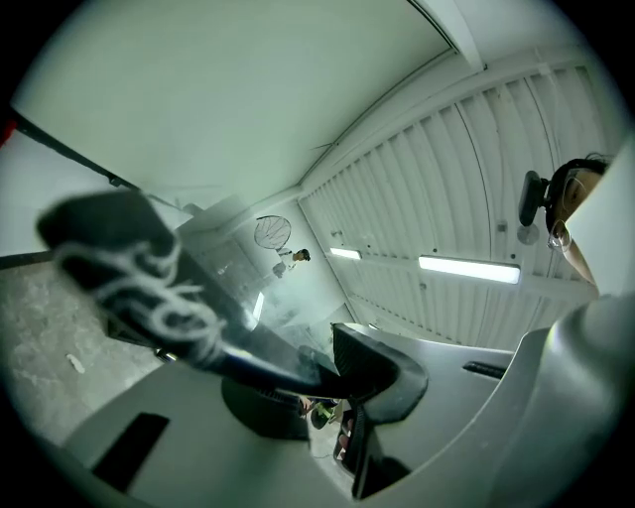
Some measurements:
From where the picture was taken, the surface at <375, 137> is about one hundred thirty-six centimetres away.
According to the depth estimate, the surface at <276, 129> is ninety-one centimetres from the camera.
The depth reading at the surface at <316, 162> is two hundred twenty-two centimetres.
